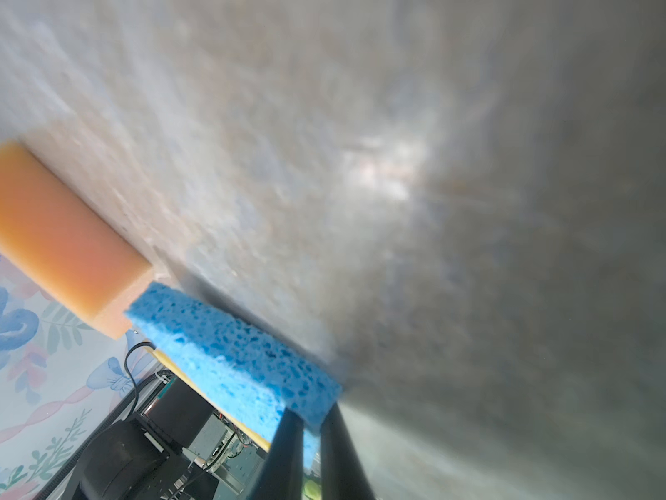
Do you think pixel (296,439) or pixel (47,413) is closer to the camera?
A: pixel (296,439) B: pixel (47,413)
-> A: pixel (296,439)
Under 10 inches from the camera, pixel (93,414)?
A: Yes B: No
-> B: No
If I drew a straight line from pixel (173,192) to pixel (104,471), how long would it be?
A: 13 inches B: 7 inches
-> A: 13 inches
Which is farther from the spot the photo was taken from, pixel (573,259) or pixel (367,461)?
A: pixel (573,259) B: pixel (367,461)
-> B: pixel (367,461)
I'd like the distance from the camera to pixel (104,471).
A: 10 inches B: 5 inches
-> A: 10 inches
